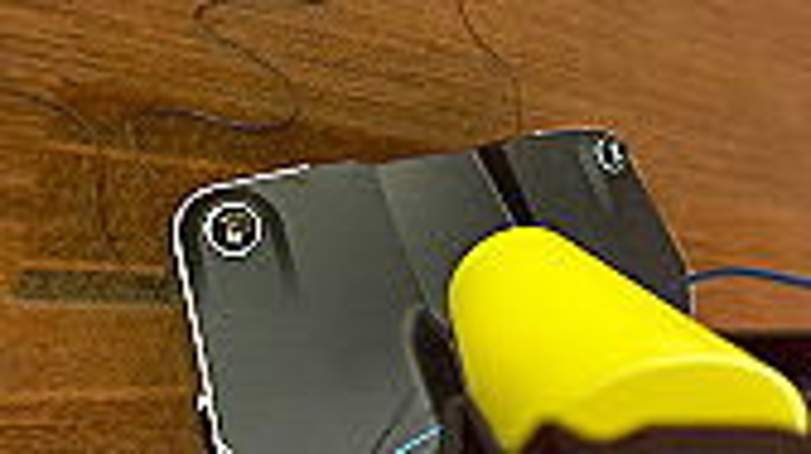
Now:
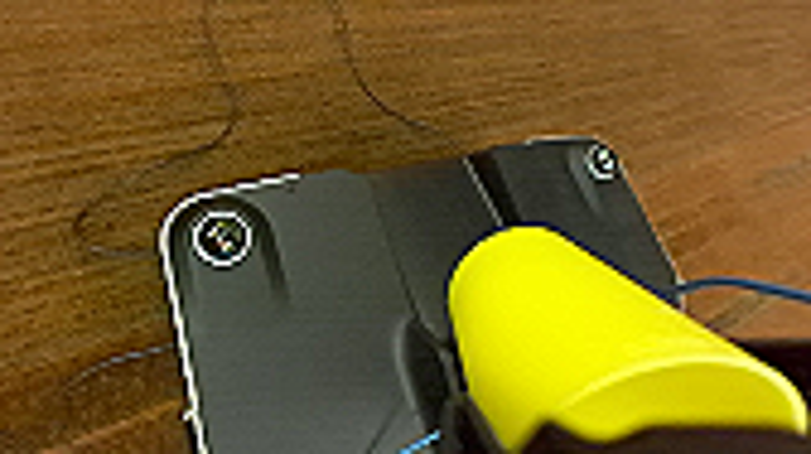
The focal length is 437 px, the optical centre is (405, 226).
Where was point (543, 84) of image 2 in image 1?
hidden
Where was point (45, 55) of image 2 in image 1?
out of view
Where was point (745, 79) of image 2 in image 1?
out of view
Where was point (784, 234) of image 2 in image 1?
out of view
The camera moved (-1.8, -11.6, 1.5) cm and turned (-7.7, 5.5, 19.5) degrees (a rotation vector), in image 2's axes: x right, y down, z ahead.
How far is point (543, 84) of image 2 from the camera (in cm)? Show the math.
Match in image 1: hidden, so can't triangulate
Depth ≈ 103.7 cm
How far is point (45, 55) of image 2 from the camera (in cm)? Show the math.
Match in image 1: out of view, so can't triangulate
Depth ≈ 69.4 cm
